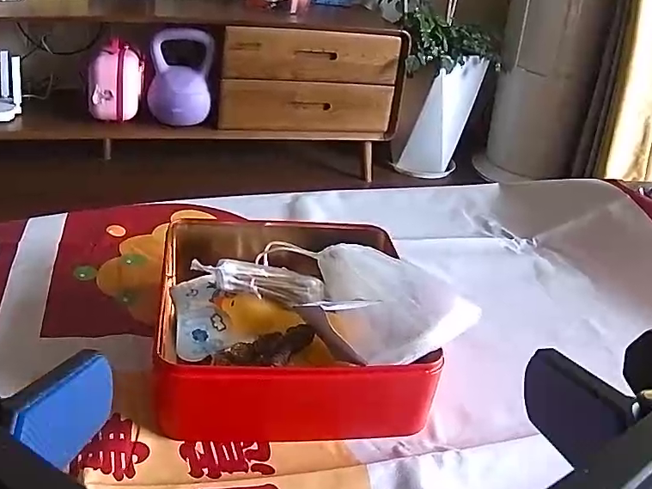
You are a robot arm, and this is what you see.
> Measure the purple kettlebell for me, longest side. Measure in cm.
About 27 centimeters
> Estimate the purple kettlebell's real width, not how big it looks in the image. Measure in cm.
About 15 centimeters
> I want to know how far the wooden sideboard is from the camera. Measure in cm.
About 176 centimeters
